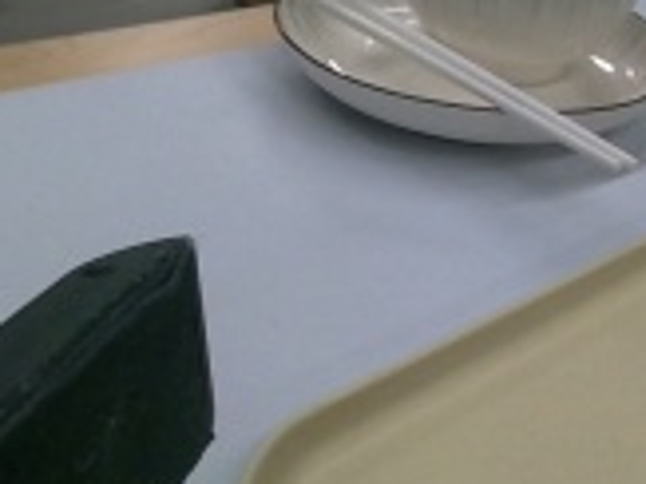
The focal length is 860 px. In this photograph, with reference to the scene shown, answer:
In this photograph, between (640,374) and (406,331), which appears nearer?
(640,374)

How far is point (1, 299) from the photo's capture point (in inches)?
10.73

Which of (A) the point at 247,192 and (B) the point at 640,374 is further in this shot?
(A) the point at 247,192

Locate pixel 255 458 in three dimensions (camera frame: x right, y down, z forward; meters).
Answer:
(-0.014, 0.049, 0.203)

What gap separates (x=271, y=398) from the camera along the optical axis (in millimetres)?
238

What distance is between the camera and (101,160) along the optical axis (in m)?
0.339

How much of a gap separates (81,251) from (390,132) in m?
0.133

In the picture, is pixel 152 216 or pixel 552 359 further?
pixel 152 216

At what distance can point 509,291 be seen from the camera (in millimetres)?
275

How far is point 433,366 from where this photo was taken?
0.756ft

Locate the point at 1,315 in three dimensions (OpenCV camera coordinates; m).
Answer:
(-0.087, 0.020, 0.265)

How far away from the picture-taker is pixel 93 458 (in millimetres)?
76

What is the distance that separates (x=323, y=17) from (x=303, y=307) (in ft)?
0.629

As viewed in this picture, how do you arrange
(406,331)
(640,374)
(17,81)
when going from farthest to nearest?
(17,81)
(406,331)
(640,374)

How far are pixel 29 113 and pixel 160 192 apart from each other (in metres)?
0.082

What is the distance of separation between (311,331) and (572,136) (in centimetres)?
11.4

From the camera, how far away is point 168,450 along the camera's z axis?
8.8 centimetres

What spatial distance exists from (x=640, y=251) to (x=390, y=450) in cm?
11.4

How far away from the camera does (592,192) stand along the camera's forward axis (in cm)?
32.6

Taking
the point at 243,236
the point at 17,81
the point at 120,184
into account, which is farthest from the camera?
the point at 17,81

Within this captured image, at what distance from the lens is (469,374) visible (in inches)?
9.23

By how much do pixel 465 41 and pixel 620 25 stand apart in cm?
7.2

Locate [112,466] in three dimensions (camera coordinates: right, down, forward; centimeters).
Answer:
(-1.7, 1.9, 7.9)
